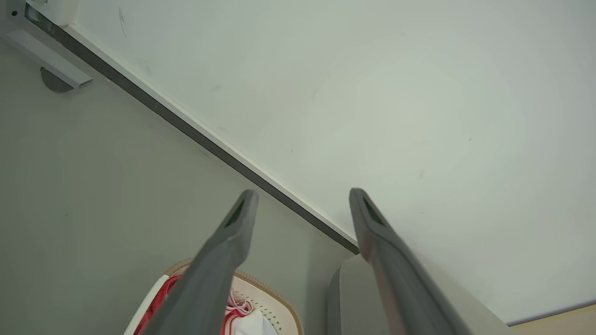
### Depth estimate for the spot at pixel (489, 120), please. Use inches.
24.0 inches

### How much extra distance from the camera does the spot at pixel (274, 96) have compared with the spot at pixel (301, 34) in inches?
3.8 inches

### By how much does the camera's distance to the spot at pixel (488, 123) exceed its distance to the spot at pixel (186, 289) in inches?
21.8 inches

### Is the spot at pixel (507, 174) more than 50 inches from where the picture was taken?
No

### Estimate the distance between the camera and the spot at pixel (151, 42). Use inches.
22.5 inches

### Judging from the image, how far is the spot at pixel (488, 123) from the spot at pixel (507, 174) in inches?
8.6 inches

